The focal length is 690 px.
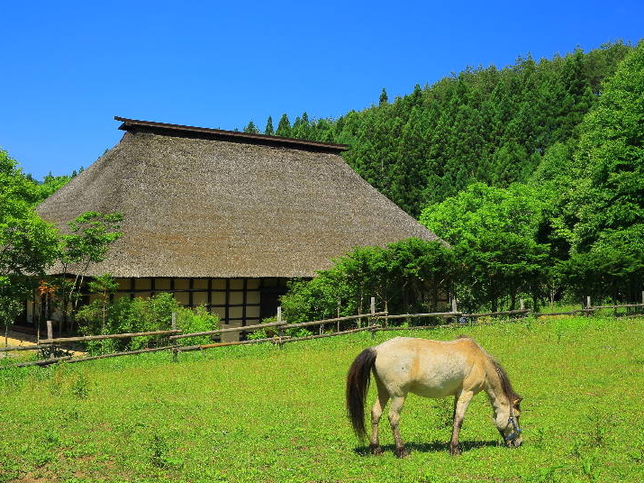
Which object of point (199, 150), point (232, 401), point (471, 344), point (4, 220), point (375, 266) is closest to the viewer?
point (471, 344)

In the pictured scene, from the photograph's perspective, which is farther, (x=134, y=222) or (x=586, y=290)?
(x=586, y=290)

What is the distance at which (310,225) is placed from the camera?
2818cm

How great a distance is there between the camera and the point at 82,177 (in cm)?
3033

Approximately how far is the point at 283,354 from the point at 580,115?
45.3 meters

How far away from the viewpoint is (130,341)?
64.2 feet

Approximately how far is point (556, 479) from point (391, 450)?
2.14m

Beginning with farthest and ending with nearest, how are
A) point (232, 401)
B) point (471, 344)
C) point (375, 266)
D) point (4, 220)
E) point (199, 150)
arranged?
1. point (199, 150)
2. point (375, 266)
3. point (4, 220)
4. point (232, 401)
5. point (471, 344)

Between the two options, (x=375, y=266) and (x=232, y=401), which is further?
(x=375, y=266)

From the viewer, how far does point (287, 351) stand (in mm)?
18460

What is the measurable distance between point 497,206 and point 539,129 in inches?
722

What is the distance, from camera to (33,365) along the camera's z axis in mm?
15837

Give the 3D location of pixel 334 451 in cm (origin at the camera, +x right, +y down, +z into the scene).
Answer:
(15, 256, 842)

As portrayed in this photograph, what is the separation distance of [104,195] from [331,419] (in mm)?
18060

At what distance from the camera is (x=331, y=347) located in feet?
62.2

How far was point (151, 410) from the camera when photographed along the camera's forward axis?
36.5ft

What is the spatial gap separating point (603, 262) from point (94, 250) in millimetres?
20034

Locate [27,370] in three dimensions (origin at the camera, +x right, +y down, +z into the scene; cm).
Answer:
(-662, 290, 1552)

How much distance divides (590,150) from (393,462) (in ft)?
102

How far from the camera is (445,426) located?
9.71m

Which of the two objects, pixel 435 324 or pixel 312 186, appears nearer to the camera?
pixel 435 324

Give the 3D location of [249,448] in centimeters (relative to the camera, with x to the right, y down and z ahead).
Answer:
(-90, 257, 858)

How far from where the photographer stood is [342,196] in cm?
3142
